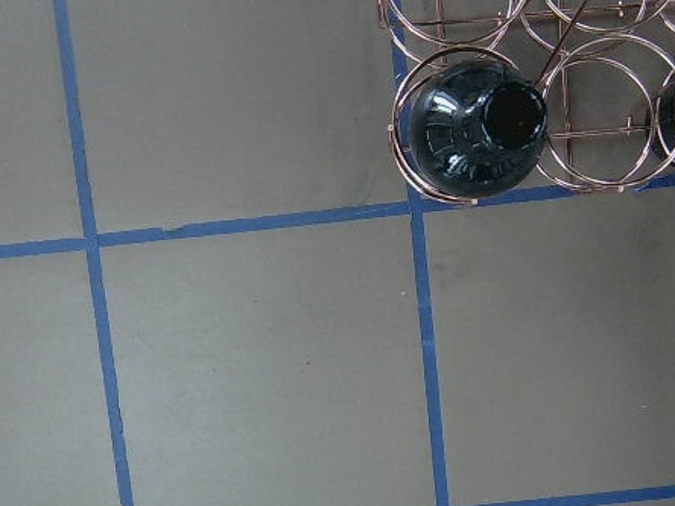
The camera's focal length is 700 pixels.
the spot at pixel (494, 131) camera distance: 27.0cm
distance from camera to the spot at pixel (272, 272): 53.7cm
estimated depth of the spot at pixel (485, 128): 27.1cm
depth reading for the spot at pixel (224, 455): 54.8cm
estimated depth of the spot at pixel (614, 480): 52.3cm
distance from the spot at pixel (494, 131) to the spot at pixel (272, 272): 29.5cm
distance camera to the spot at pixel (610, 15): 50.6cm
